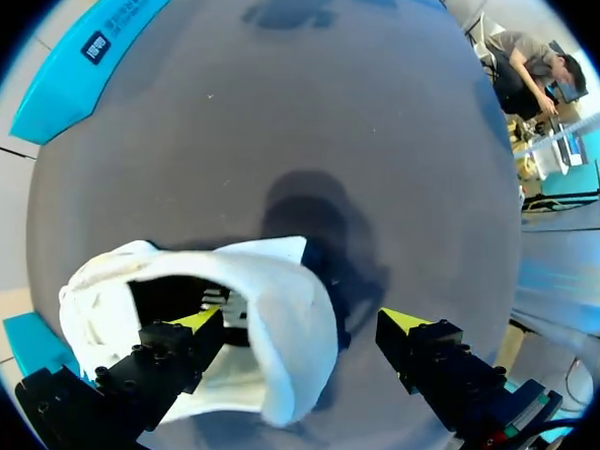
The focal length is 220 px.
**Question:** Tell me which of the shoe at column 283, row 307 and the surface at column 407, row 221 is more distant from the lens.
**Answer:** the surface at column 407, row 221

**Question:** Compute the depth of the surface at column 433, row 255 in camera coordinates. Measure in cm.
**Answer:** 17.0 centimeters

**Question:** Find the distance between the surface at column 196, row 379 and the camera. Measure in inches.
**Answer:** 2.5 inches

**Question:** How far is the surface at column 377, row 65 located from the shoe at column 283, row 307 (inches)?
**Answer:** 10.1 inches

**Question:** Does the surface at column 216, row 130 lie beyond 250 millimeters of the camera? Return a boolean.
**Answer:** false

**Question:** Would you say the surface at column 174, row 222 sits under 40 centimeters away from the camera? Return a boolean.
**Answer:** true

